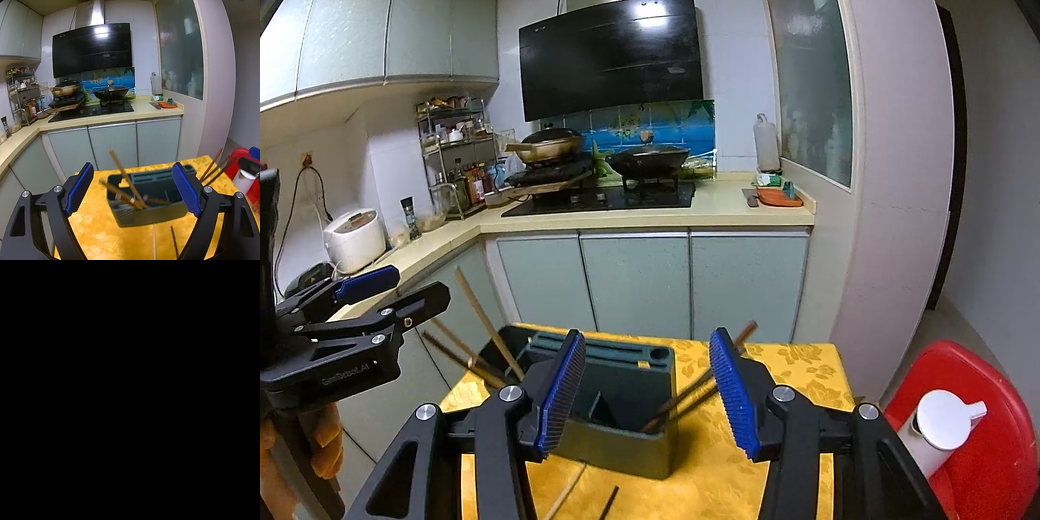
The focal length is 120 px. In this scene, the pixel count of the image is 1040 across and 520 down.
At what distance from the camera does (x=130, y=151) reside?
1008mm

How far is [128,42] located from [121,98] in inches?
23.76

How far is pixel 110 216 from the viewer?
1.026 ft

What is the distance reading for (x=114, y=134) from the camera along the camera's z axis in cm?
92.9

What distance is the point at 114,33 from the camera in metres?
0.961

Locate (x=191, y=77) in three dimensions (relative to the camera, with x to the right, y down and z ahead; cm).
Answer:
(43.6, -38.1, 75.0)

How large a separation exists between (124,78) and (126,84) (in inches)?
3.32

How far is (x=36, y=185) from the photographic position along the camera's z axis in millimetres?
645

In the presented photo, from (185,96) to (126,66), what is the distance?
664 mm

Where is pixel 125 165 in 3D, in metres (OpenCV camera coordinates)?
(-0.042, 0.315, 1.065)

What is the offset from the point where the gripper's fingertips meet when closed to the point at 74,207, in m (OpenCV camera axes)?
(-0.041, 0.015, -0.063)

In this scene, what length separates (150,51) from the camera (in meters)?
1.198

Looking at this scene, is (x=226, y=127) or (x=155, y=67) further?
(x=155, y=67)

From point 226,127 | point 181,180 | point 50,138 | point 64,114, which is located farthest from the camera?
point 64,114

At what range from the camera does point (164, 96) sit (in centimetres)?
127.2

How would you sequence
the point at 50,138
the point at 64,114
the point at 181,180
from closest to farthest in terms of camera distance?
the point at 181,180 → the point at 50,138 → the point at 64,114

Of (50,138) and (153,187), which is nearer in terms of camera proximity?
(153,187)

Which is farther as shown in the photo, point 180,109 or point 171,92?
point 171,92

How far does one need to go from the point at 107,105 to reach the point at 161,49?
2.855ft

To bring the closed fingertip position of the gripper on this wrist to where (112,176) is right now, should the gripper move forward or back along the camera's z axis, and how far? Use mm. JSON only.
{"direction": "forward", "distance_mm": 143}

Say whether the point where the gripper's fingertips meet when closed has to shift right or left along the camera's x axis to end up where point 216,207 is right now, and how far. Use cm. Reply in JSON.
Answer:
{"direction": "right", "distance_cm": 5.2}

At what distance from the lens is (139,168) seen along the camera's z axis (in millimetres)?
511

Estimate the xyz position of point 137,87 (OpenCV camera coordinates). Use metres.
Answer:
(0.087, -0.485, 1.356)

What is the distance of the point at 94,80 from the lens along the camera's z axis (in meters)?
1.254

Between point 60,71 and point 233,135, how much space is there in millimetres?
2704

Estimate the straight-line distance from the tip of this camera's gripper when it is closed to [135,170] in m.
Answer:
0.394

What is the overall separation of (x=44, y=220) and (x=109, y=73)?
5.022 feet
